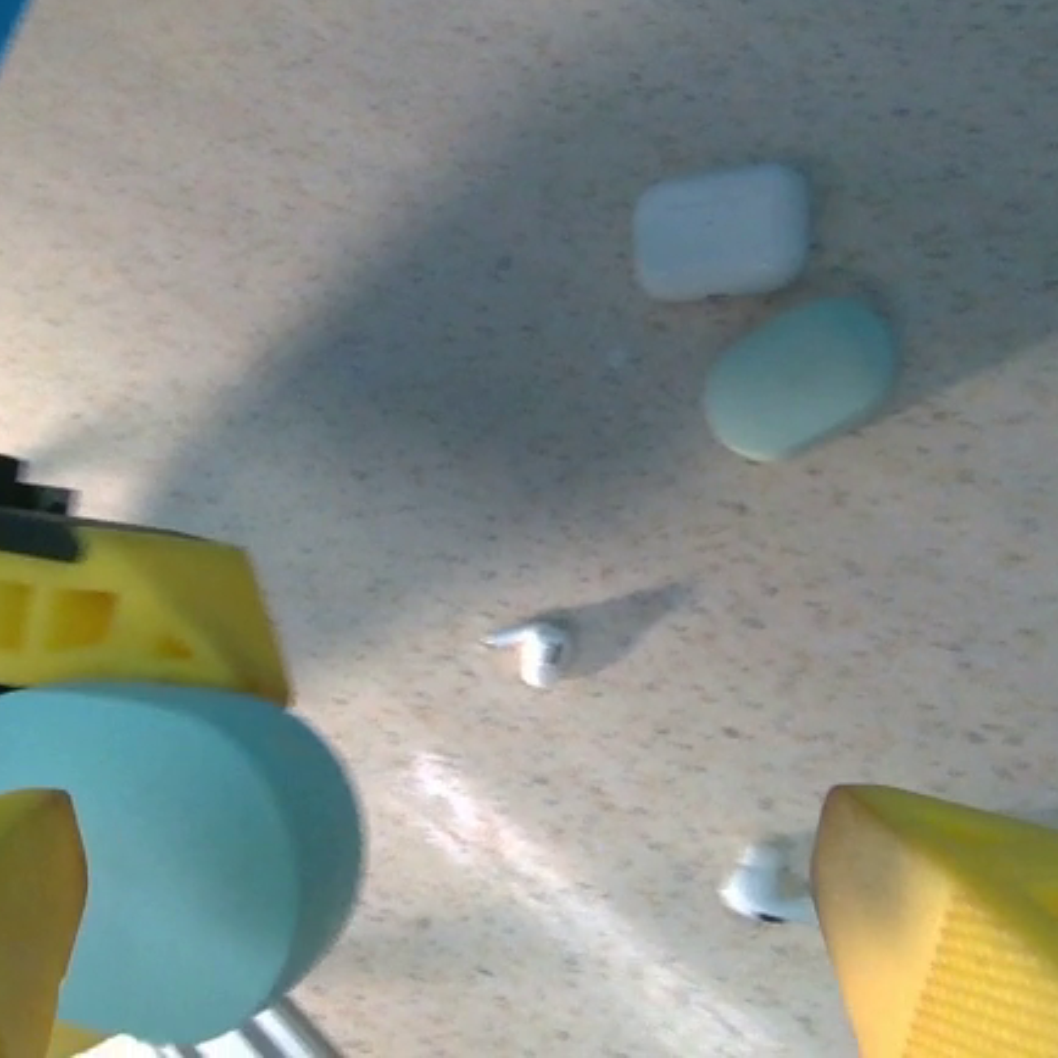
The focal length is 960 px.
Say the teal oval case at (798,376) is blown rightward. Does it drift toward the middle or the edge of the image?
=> the edge
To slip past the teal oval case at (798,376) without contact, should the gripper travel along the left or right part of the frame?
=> left
